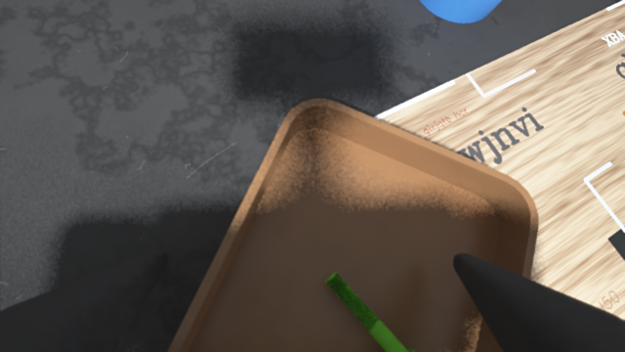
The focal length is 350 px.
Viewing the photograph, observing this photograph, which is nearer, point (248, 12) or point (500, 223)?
point (500, 223)

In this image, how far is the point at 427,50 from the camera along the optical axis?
18.4cm

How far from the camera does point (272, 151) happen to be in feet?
0.424

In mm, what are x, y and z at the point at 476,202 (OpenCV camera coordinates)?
(71, 12, 154)

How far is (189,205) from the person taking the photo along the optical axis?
0.141m

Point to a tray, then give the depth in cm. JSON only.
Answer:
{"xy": [363, 233], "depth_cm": 14.3}

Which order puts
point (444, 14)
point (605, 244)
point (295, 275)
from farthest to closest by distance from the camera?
point (444, 14)
point (605, 244)
point (295, 275)

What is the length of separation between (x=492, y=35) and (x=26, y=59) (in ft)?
0.744

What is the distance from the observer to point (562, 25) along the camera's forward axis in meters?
0.203

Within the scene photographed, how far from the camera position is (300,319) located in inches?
5.09

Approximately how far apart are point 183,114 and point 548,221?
0.169m

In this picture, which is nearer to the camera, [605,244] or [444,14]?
[605,244]

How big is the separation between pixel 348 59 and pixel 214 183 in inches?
3.51

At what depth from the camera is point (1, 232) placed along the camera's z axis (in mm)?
129

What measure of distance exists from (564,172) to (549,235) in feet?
0.112

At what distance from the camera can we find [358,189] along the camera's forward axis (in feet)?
0.490

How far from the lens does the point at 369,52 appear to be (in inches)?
7.03

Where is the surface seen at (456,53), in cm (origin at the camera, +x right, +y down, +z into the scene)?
(7.6, -6.4, 18.6)

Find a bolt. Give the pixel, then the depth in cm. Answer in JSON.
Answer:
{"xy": [365, 315], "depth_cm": 12.6}
